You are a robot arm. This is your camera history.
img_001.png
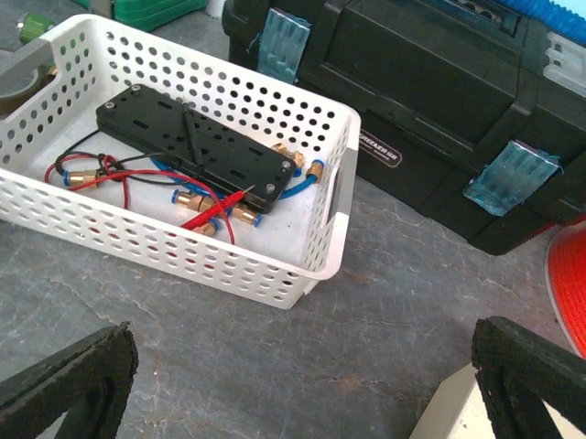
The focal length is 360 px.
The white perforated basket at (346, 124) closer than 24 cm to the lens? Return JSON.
{"estimate": false}
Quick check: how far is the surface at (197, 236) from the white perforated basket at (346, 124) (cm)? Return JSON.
{"estimate_cm": 20.9}
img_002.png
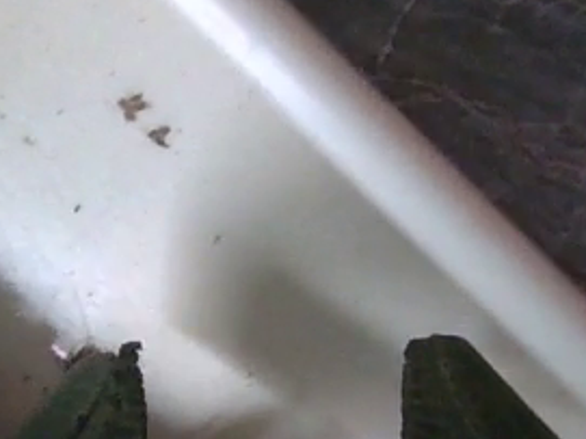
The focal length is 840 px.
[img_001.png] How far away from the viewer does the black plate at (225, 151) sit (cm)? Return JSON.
{"estimate_cm": 36.6}
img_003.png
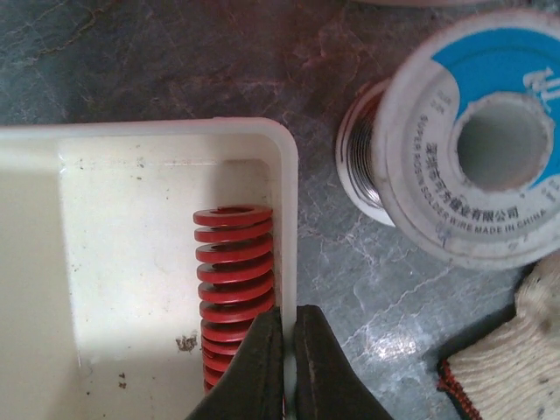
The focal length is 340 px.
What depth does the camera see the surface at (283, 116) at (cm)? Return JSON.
{"estimate_cm": 14.7}
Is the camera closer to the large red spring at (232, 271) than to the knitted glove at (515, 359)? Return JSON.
{"estimate": true}
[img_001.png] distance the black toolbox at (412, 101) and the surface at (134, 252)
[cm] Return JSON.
{"estimate_cm": 28.1}
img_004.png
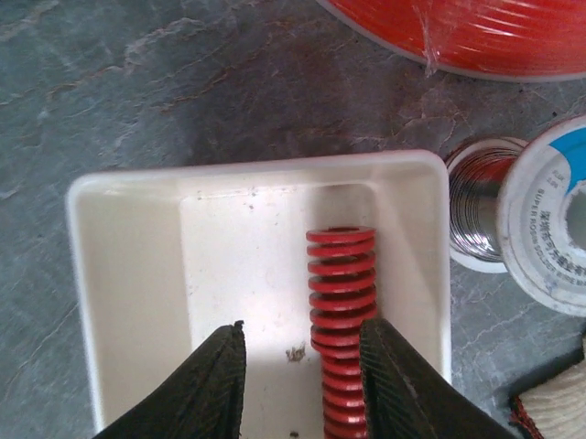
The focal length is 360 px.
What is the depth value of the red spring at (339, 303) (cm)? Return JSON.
{"estimate_cm": 15.3}
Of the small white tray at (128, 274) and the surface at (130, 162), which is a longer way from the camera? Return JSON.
{"estimate": "surface at (130, 162)"}
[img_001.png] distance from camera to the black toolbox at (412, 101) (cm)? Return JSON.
{"estimate_cm": 33.8}
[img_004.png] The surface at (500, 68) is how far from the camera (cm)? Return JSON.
{"estimate_cm": 15.7}
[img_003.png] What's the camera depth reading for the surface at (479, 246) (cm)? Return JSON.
{"estimate_cm": 9.1}
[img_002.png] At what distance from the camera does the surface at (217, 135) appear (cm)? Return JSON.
{"estimate_cm": 10.6}
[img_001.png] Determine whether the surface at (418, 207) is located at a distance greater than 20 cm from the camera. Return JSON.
{"estimate": true}
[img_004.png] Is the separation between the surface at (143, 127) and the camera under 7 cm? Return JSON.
{"estimate": false}
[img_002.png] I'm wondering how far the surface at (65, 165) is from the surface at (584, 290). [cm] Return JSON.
{"estimate_cm": 6.9}
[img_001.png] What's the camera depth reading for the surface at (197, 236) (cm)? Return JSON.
{"estimate_cm": 24.0}
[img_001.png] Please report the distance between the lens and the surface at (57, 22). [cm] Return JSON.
{"estimate_cm": 46.3}
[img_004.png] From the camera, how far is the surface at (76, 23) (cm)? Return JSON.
{"estimate_cm": 17.0}
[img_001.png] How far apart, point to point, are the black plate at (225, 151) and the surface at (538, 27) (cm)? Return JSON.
{"estimate_cm": 35.2}
